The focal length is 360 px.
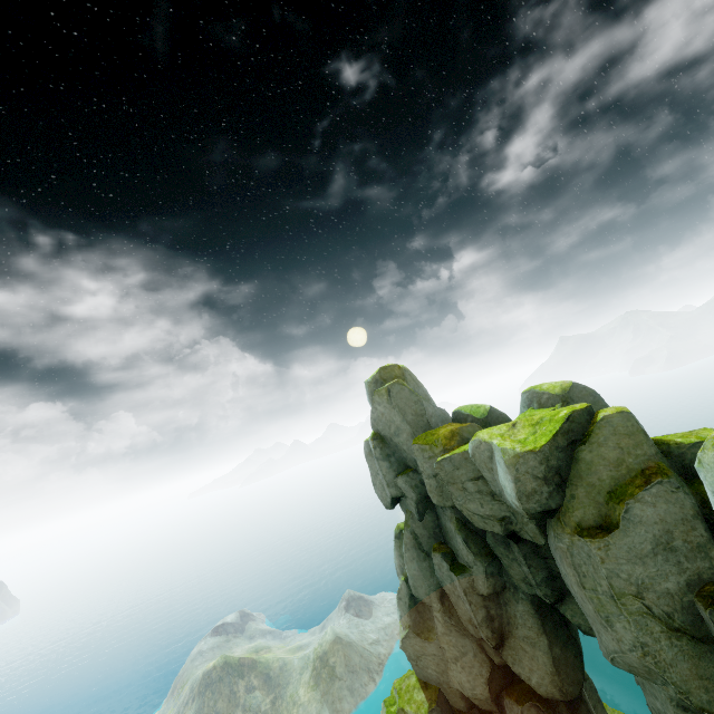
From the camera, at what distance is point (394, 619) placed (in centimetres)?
5162

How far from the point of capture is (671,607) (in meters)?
7.09

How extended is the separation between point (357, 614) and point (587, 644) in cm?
3277

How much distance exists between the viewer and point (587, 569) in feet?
25.8

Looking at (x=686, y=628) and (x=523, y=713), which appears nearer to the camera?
(x=686, y=628)

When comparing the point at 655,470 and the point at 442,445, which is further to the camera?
the point at 442,445

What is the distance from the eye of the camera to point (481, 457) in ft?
34.0

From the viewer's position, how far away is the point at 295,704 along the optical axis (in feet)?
135

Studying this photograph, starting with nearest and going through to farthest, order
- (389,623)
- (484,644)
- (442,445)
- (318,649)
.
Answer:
(442,445) < (484,644) < (318,649) < (389,623)

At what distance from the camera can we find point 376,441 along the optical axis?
16.0m

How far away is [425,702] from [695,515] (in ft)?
48.1

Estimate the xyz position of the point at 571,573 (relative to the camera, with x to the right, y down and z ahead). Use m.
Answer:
(4.91, 4.96, 8.16)

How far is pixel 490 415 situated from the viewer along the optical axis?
14766mm

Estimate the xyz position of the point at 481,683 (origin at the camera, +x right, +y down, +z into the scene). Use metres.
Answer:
(4.79, 12.55, 13.73)

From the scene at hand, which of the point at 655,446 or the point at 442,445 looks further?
the point at 442,445

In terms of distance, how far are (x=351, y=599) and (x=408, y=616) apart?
157ft

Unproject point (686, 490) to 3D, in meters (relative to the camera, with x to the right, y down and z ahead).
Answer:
(7.03, 2.84, 7.61)

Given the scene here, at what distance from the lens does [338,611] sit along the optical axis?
55.1 metres

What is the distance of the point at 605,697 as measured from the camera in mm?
36906

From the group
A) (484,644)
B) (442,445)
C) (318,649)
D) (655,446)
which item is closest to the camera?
(655,446)

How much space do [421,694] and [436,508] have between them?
8.65 m

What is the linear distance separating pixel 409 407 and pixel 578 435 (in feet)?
23.6

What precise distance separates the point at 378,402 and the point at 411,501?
441 cm
